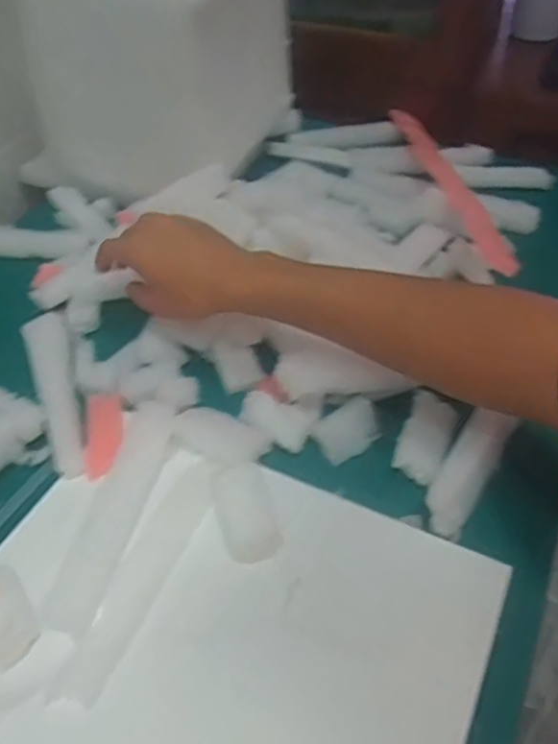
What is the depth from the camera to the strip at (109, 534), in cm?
44.7
